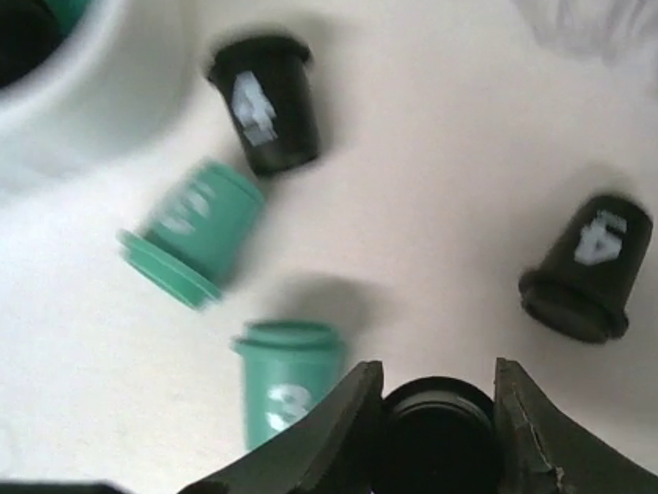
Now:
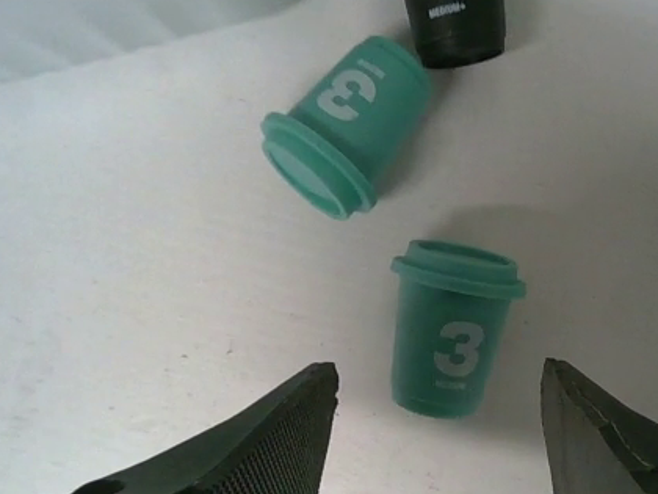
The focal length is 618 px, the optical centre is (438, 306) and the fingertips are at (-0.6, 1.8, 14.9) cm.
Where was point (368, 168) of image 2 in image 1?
[207, 272]
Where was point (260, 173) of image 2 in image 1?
[131, 283]
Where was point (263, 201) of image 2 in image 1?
[137, 306]
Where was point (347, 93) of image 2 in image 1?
[185, 212]
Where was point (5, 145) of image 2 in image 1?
out of view
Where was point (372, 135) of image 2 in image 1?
[207, 245]
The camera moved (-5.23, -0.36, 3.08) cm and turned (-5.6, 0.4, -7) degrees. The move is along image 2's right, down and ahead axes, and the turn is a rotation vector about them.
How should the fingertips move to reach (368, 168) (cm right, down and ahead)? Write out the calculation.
Match in image 1: (207, 272)
Lens distortion: small
Corrected for the turn = (207, 272) rotated by (5.6, -0.4, 7) degrees = (209, 182)
Disparity in x = 209 − 368 = -159 px
Pixels from centre = 209 − 438 = -229 px
Depth = (focal length × move right − pixels from centre × move ahead) / disparity = (618 × (-5.23) − (-229) × 3.08) / (-159) = (-3232.14 − (-705.32)) / (-159) = -2526.82 / (-159) = 15.9 cm
Right of the camera = (x − centre x) × depth / focal length = (368 − 438) × 15.9 / 618 = -1.8 cm
Down from the camera = (y − centre y) × depth / focal length = (168 − 306) × 15.9 / 618 = -3.6 cm
Offset = (right, down, depth) − fingertips = (-1.8, -3.6, 15.9) − (-0.6, 1.8, 14.9) = (-1.2, -5.4, 1.0) cm
Is that point where the fingertips would close? no
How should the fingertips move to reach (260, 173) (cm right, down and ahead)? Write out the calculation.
Match in image 1: (131, 283)
Lens distortion: small
Corrected for the turn = (131, 283) rotated by (5.6, -0.4, 7) degrees = (131, 184)
Disparity in x = 131 − 260 = -129 px
Pixels from centre = 131 − 438 = -307 px
Depth = (focal length × move right − pixels from centre × move ahead) / disparity = (618 × (-5.23) − (-307) × 3.08) / (-129) = (-3232.14 − (-945.56)) / (-129) = -2286.58 / (-129) = 17.7 cm
Right of the camera = (x − centre x) × depth / focal length = (260 − 438) × 17.7 / 618 = -5.1 cm
Down from the camera = (y − centre y) × depth / focal length = (173 − 306) × 17.7 / 618 = -3.8 cm
Offset = (right, down, depth) − fingertips = (-5.1, -3.8, 17.7) − (-0.6, 1.8, 14.9) = (-4.5, -5.6, 2.8) cm
Is that point where the fingertips would close? no
